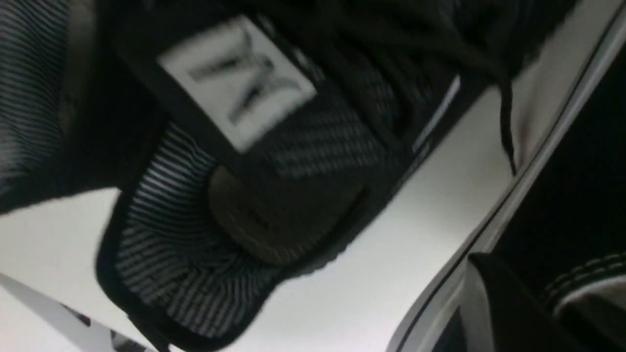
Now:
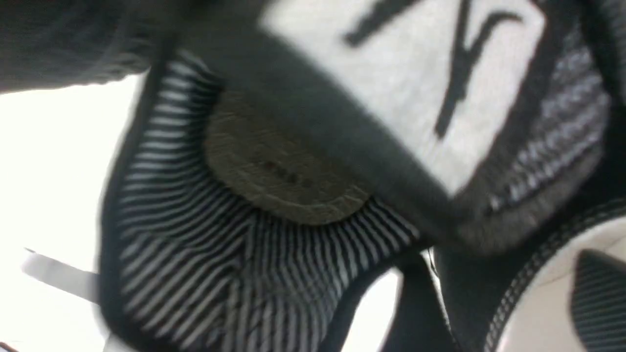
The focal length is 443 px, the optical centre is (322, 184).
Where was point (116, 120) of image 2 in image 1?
hidden
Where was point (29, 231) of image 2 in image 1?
[122, 319]
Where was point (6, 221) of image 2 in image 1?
[107, 311]
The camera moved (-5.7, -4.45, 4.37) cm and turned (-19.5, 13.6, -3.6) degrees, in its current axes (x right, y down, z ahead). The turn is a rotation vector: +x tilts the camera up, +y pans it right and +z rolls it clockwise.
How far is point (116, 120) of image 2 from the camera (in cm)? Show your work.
Match in image 1: hidden, so can't triangulate
Estimated depth: about 19.8 cm
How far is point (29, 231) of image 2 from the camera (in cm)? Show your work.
Match in image 1: (122, 319)
Lens distortion: small
Without the rotation = (122, 319) rotated by (19.5, -13.6, 3.6) degrees = (-15, 154)
Disparity in y = 154 - 231 = -77 px
Pixels from centre = 154 - 184 = -30 px
Depth = (focal length * move down - pixels from centre * move ahead) / disparity = (443 * (-4.45) - (-30) * 4.37) / (-77) = (-1971.35 - (-131.1)) / (-77) = -1840.25 / (-77) = 23.9 cm
